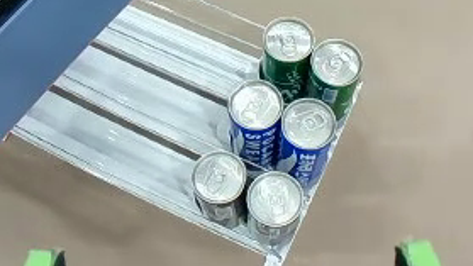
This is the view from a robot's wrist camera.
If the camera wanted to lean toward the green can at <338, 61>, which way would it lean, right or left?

Right

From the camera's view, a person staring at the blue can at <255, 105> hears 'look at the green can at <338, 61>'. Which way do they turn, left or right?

Right

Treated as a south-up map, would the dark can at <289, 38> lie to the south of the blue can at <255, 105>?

Yes

